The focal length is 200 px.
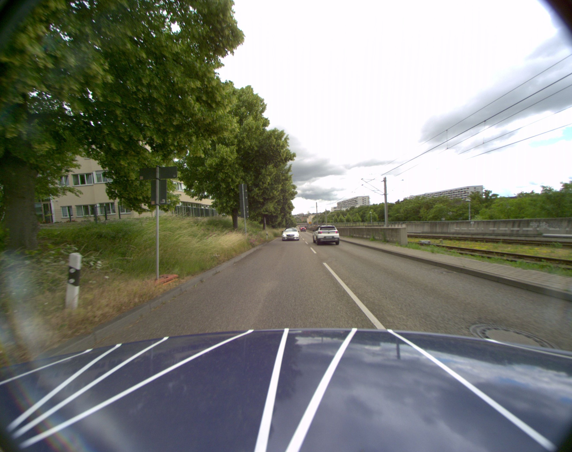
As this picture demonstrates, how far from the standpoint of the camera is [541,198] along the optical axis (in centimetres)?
2118

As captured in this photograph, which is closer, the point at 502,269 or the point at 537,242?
the point at 502,269

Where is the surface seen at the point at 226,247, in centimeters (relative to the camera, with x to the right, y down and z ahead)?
(-269, 83, 894)

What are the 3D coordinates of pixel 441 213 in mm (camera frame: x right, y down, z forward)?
(46772, -4328, 61032)

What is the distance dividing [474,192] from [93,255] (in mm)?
87056

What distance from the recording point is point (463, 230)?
20839 millimetres

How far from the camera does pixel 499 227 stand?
57.4ft

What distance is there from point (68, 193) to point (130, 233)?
6.65 meters

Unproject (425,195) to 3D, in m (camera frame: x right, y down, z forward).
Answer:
(51.71, -12.08, 75.10)

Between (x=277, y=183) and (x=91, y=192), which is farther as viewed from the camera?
(x=91, y=192)

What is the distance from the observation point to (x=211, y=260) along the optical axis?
7982 millimetres

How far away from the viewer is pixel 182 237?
1012 centimetres

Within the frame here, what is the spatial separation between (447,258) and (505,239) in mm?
13937

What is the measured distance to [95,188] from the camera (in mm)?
22558

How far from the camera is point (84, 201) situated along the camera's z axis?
76.9ft

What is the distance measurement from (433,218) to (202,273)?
2996 inches

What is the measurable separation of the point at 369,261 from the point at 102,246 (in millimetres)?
10733

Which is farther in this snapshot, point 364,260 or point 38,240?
point 364,260

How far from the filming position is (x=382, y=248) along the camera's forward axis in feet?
39.8

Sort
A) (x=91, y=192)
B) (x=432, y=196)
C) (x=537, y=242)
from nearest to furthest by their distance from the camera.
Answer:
1. (x=537, y=242)
2. (x=91, y=192)
3. (x=432, y=196)

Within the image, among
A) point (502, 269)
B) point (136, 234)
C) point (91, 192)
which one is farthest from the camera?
point (91, 192)

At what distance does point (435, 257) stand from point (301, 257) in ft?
19.4

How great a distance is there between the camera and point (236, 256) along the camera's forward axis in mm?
9851
